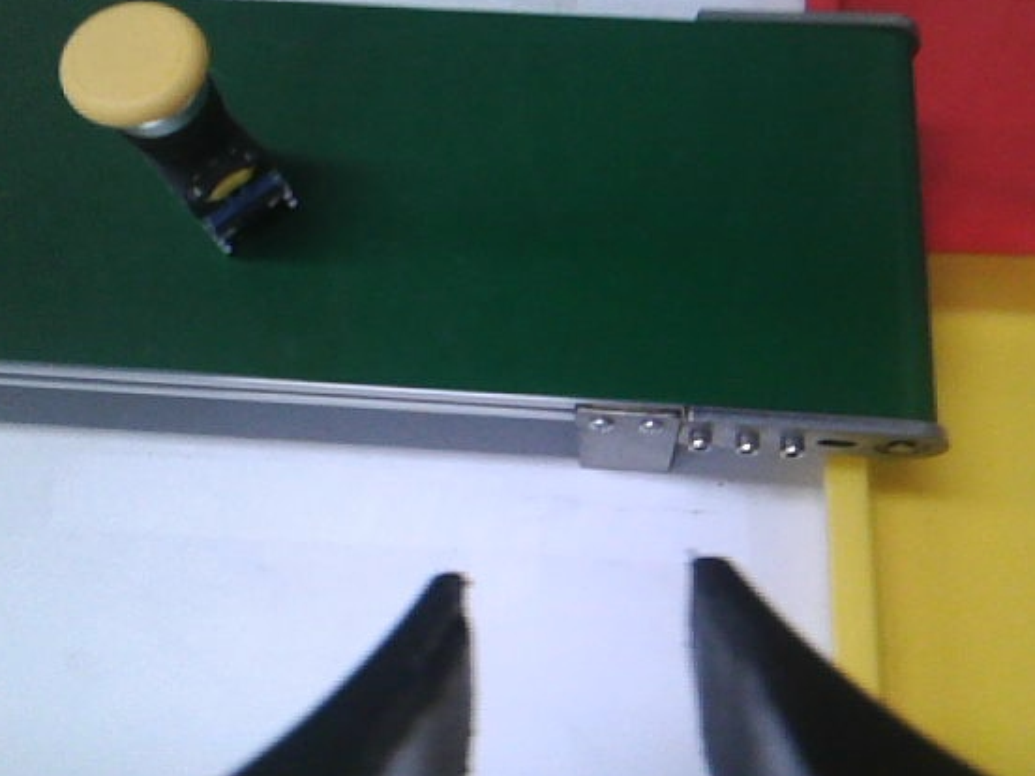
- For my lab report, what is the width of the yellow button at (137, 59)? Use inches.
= 1.4
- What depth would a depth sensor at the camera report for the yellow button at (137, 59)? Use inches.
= 9.2
